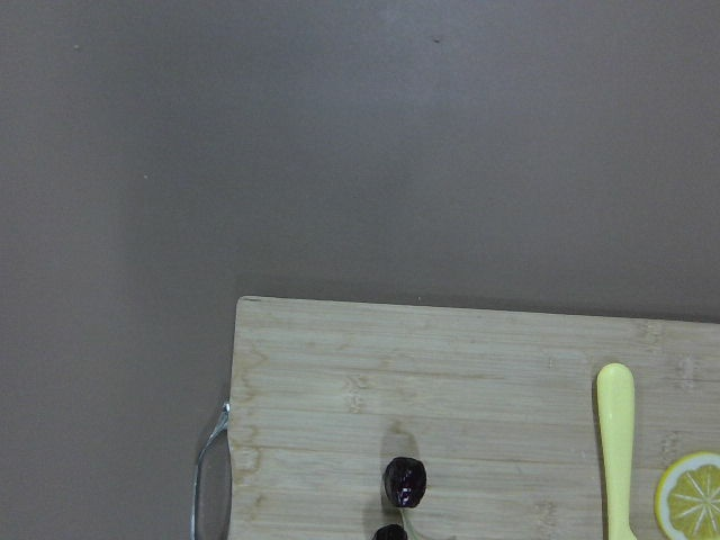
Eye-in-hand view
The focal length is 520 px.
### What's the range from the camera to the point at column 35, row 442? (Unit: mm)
314

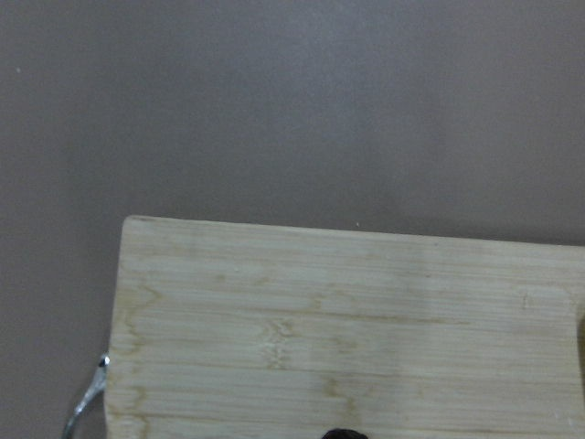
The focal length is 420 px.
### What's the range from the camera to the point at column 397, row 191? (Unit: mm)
218

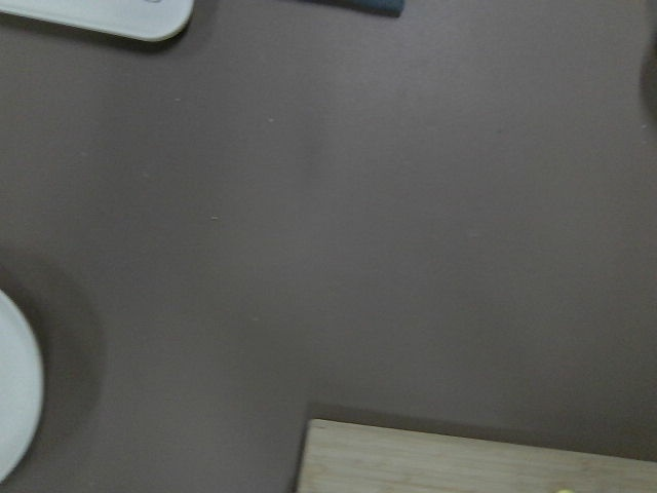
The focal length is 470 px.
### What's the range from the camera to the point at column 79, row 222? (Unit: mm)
393

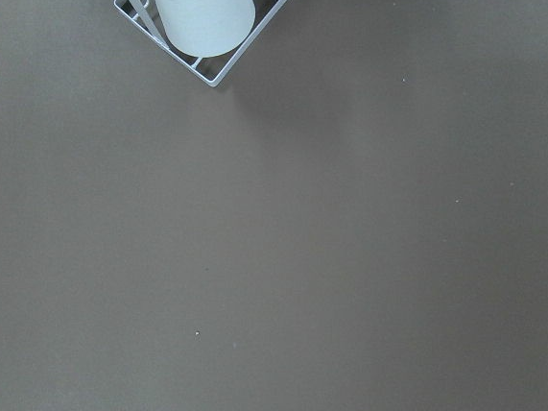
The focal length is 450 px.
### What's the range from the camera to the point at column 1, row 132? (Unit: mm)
467

